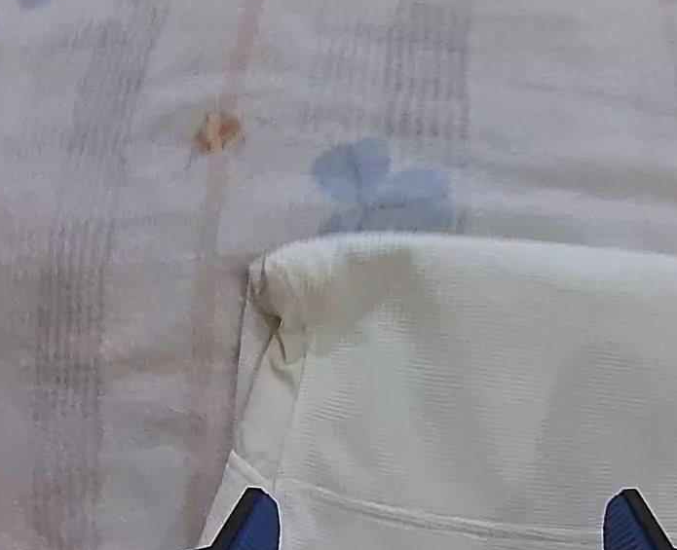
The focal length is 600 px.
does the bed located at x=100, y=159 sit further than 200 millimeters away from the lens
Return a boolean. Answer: True
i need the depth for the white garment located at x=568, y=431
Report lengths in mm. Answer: Roughly 323 millimeters.
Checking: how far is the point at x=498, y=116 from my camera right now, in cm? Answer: I'd estimate 37.6 centimeters.
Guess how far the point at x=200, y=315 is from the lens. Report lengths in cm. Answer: Close to 36.5 centimeters.
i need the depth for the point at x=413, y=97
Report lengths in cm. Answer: Estimated at 38.3 centimeters.
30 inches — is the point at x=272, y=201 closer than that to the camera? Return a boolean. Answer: True
